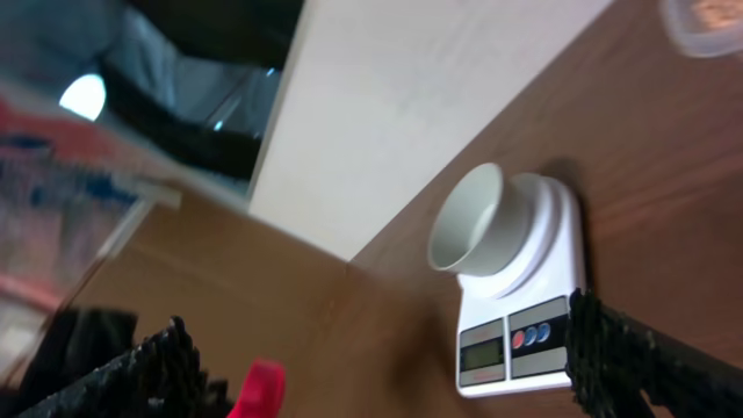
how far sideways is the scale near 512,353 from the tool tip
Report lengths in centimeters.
right: 12.4 centimeters
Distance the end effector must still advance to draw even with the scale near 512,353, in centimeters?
17.1 centimeters
